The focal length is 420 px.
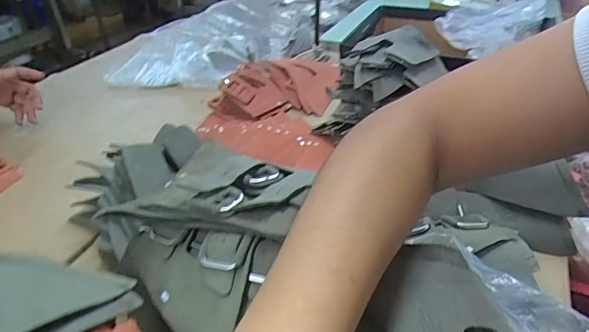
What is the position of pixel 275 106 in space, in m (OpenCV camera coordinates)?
(-0.034, -0.106, 0.750)

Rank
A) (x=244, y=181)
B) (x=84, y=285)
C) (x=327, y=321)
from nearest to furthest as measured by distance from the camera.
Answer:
1. (x=327, y=321)
2. (x=84, y=285)
3. (x=244, y=181)

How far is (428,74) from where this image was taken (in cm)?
59.3

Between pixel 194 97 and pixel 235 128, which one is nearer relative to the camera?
pixel 235 128

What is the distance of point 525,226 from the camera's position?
1.555 ft

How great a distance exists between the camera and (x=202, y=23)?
1218mm

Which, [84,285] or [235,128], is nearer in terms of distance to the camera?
[84,285]

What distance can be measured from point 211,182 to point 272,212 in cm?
6.7

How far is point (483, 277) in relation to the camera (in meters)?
0.342

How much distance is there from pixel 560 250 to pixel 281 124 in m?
0.418

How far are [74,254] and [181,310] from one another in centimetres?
24.4

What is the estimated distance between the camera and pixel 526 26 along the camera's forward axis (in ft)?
2.476

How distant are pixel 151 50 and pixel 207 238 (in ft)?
2.320

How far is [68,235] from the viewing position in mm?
544

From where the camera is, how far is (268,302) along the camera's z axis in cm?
18.8

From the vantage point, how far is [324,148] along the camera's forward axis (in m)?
0.628

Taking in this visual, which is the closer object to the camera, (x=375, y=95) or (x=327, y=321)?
(x=327, y=321)

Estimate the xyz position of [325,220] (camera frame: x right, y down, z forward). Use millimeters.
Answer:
(16, 28, 214)

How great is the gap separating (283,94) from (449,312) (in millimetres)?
582

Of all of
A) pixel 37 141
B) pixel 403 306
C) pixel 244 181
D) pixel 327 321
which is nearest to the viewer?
pixel 327 321

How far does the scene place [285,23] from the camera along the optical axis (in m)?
1.186

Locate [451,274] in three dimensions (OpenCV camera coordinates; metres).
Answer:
(0.100, 0.068, 0.265)

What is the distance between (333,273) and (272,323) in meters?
0.036
